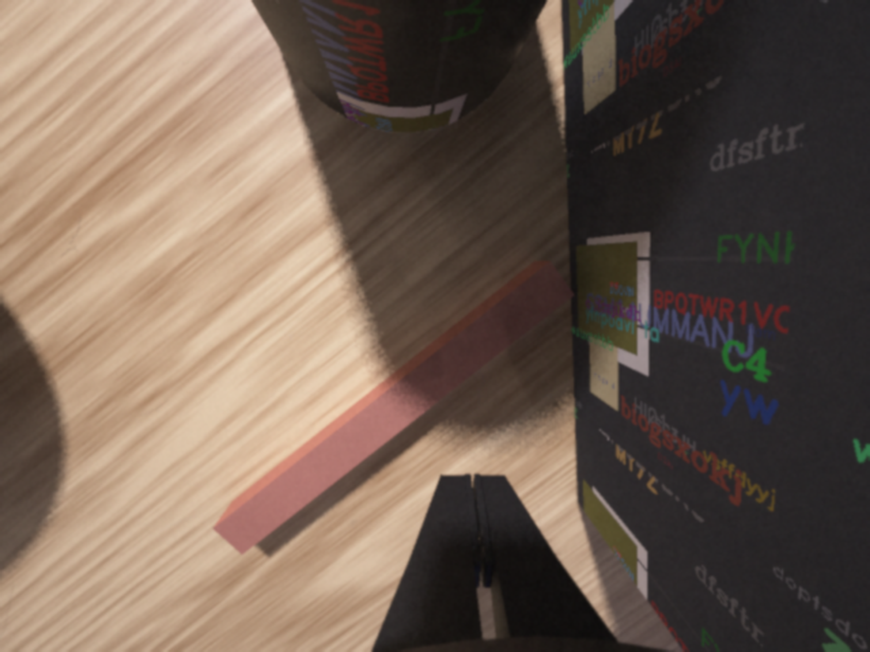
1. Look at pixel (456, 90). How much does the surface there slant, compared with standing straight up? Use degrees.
0
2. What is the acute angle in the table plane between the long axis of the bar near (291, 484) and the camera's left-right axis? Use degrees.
38
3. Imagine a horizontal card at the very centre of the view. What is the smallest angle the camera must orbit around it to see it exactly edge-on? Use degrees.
79
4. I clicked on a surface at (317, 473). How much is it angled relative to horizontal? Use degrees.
0
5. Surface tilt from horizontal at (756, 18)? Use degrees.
90
